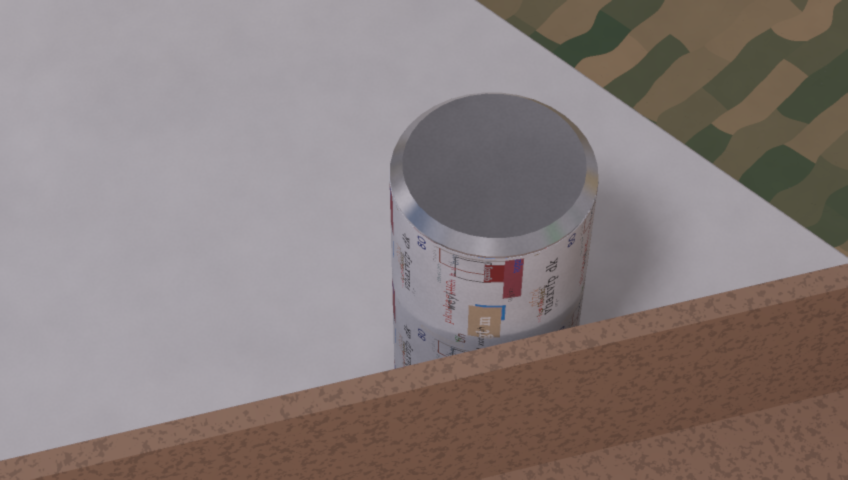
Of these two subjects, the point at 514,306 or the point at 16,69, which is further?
the point at 16,69

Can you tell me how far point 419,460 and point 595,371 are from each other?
68 millimetres

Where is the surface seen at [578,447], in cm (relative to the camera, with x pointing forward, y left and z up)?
(60.7, -5.5, -7.4)

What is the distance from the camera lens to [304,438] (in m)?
0.550

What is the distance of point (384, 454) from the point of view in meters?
0.573

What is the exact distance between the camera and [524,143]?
1.780 ft

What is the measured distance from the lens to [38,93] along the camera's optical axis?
0.715m

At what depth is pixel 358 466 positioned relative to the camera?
57.5 centimetres

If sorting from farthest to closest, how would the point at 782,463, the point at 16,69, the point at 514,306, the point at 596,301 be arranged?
the point at 16,69 > the point at 596,301 > the point at 782,463 > the point at 514,306

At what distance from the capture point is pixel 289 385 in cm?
63.2

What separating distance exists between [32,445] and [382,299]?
14.0cm

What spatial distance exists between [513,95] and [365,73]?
6.98 inches

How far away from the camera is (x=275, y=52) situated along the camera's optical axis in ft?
2.392

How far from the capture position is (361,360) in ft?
2.095

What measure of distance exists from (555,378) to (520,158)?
0.076 m

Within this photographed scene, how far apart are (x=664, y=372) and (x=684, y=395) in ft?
0.071

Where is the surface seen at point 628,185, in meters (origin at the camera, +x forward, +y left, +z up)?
(0.687, -0.082, 0.022)

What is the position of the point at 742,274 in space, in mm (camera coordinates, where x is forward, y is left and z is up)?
(662, -123, -13)

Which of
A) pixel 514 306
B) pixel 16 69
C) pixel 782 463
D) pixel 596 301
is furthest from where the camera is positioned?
pixel 16 69

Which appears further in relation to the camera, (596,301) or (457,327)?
(596,301)

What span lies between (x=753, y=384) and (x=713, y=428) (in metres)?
0.025

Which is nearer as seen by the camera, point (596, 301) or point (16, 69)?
point (596, 301)

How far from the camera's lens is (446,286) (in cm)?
54.1
